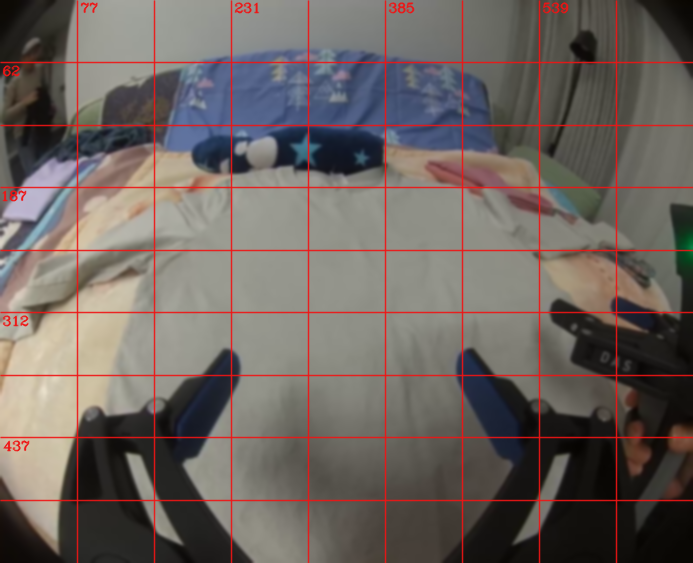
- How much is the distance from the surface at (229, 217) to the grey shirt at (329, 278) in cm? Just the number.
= 16.0
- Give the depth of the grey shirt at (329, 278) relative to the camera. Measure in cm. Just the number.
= 24.3
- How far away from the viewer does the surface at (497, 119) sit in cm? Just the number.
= 110.7
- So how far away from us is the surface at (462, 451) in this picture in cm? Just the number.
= 13.0
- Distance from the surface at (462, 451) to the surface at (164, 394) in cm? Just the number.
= 20.2
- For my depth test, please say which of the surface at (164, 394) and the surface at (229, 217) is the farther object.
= surface at (229, 217)
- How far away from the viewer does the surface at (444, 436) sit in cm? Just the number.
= 13.8
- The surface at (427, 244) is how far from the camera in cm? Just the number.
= 30.3
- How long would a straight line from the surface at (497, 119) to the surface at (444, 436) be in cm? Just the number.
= 156.0
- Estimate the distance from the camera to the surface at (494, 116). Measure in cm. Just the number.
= 109.1
